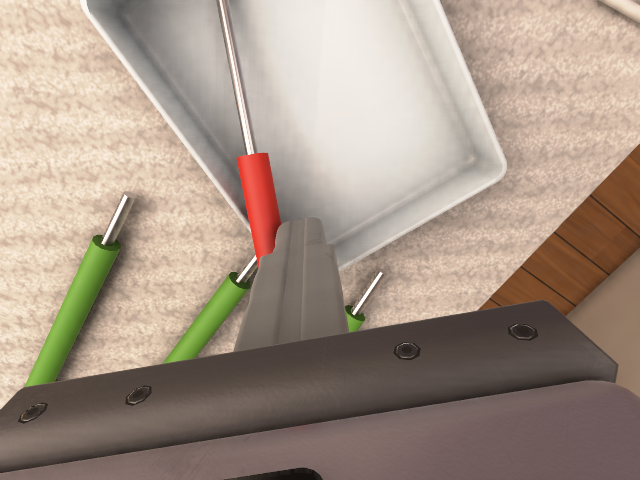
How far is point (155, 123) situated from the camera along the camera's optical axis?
0.672ft

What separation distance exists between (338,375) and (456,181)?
17.3cm

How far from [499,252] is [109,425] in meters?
0.24

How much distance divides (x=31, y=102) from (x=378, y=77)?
18.6cm

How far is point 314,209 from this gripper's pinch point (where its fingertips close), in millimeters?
44

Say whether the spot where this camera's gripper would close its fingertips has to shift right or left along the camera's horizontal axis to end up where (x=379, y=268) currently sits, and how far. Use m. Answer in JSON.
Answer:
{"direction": "right", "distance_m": 0.046}

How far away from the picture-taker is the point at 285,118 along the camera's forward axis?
0.20m

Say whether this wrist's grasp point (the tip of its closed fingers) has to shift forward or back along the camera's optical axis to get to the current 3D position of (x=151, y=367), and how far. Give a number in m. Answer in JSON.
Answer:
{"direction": "back", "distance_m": 0.109}

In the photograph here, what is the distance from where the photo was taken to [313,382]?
64mm

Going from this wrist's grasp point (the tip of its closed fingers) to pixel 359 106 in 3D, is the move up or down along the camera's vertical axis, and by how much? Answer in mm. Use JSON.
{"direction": "up", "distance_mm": 74}

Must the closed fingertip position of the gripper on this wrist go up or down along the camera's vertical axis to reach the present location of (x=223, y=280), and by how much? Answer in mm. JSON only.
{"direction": "down", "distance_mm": 26}

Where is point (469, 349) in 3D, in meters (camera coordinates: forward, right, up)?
(0.065, 0.026, -0.019)

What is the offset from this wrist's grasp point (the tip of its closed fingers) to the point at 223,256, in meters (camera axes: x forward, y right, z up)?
(0.052, -0.054, -0.010)

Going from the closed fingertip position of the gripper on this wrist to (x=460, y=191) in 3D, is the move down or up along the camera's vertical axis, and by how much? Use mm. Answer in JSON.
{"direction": "up", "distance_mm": 27}

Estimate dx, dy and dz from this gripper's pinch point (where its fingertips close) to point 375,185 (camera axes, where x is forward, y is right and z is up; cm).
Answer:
(3.5, 4.1, 3.3)

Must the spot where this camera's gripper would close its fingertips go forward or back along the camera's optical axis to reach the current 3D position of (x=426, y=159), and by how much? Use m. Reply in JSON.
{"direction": "forward", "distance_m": 0.030}

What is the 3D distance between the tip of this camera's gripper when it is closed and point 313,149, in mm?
58

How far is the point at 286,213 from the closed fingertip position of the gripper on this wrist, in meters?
0.04

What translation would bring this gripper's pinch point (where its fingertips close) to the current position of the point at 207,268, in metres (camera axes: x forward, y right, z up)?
(0.055, -0.065, -0.018)

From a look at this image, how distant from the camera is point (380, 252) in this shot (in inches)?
9.49
